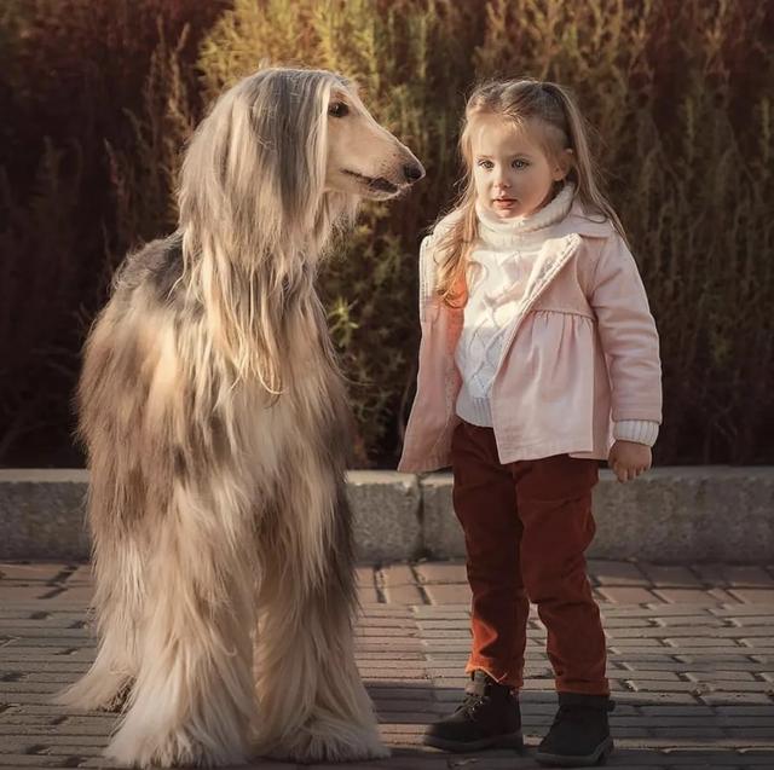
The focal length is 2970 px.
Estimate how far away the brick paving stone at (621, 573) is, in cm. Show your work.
Opposite edges: (589, 579), (647, 579)
Physical span ≈ 20.9 cm
Span in pixels = 647 - 589 = 58 px
Depth = focal length * physical span / span in pixels = 2970 * 20.9 / 58 = 1070.2 cm
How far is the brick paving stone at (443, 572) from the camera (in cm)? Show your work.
Opposite edges: (416, 573), (466, 572)
Physical span ≈ 17.9 cm
Span in pixels = sqrt((466 - 416)^2 + (573 - 572)^2) = 50 px
Depth = focal length * physical span / span in pixels = 2970 * 17.9 / 50 = 1063.3 cm
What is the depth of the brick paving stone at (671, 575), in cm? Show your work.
Opposite edges: (643, 575), (699, 578)
Physical span ≈ 20.4 cm
Span in pixels = sqrt((699 - 643)^2 + (578 - 575)^2) = 56 px
Depth = focal length * physical span / span in pixels = 2970 * 20.4 / 56 = 1081.9 cm
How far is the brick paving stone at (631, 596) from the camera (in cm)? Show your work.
Opposite edges: (598, 595), (654, 595)
Physical span ≈ 19.1 cm
Span in pixels = 654 - 598 = 56 px
Depth = focal length * physical span / span in pixels = 2970 * 19.1 / 56 = 1013.0 cm
